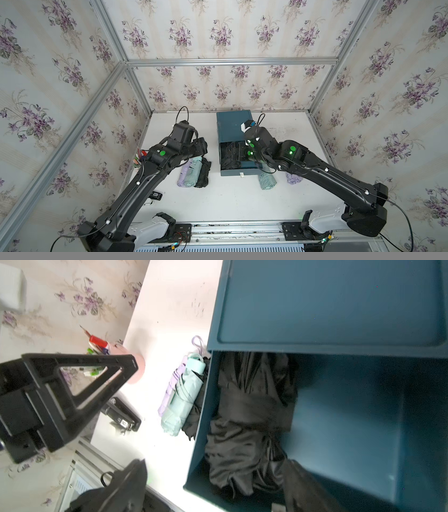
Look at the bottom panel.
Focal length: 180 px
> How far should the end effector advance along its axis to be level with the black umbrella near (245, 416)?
79 mm
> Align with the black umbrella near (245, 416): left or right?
Right
